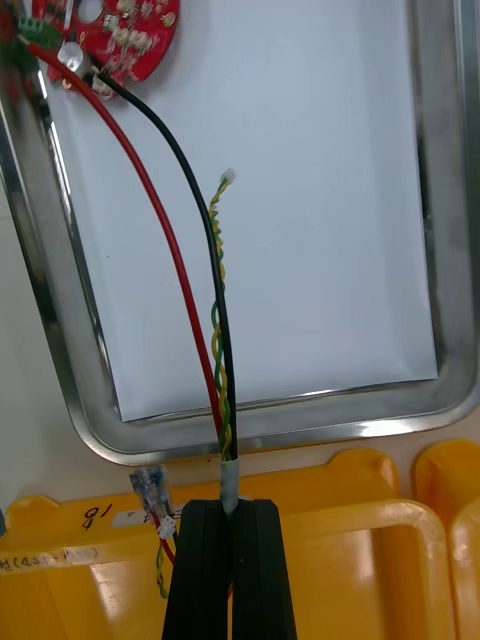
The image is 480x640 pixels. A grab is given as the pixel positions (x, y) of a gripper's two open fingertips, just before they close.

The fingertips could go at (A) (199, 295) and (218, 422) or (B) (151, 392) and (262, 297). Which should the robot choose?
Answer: A

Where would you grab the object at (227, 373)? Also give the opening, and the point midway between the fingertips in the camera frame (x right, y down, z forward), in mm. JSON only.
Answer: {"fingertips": [[193, 252], [215, 413]], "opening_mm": 65, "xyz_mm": [-10, 7, 154]}

